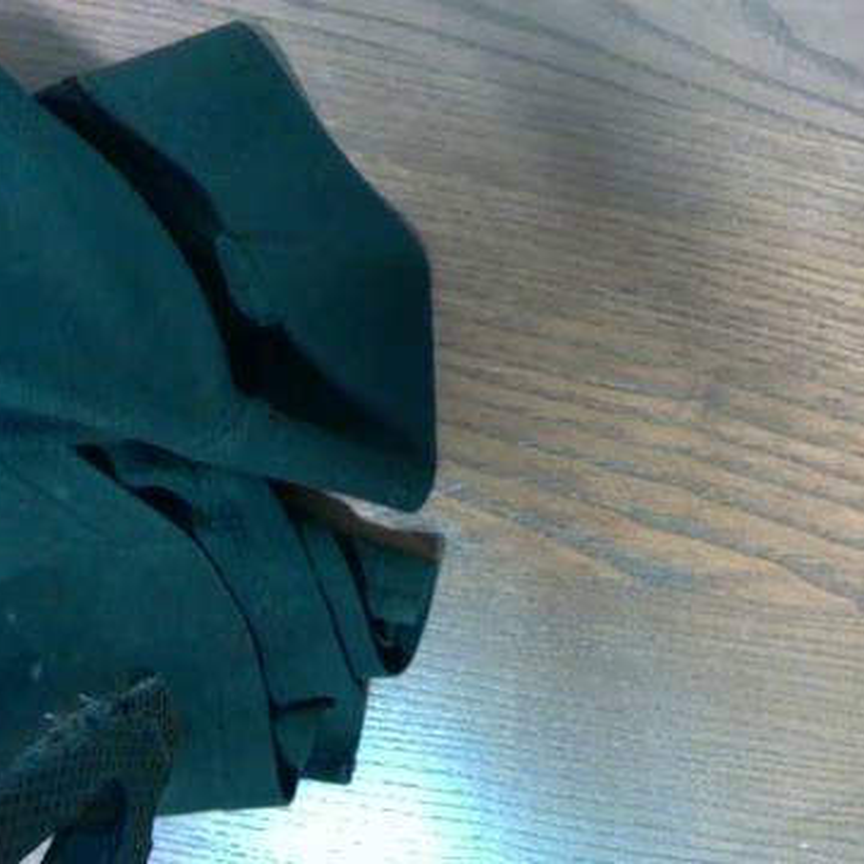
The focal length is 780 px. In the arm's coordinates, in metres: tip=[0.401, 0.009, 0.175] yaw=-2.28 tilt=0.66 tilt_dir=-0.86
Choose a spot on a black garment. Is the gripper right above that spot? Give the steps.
Black garment: pixel (102, 277)
Where the gripper would land: (475, 627)
Gap right in the picture ≈ -0.114 m
Gap up in the picture ≈ 0.102 m
Picture right, in the arm's axes = (cos(yaw), sin(yaw)) = (cos(-2.28), sin(-2.28)) = (-0.651, -0.759)
Picture up, in the arm's axes = (-sin(yaw), cos(yaw)) = (0.759, -0.651)
Move = gap right * picture right + gap up * picture up = -0.114 * (-0.651, -0.759) + 0.102 * (0.759, -0.651) = (0.152, 0.020) m
Goal = tip + move = (0.401, 0.009) + (0.152, 0.020) = (0.553, 0.029) m
Length of the move = sqrt(0.152^2 + 0.020^2) = 0.153 m
Lined up (within 0.02 m)? 0.153 >= 0.02, so no
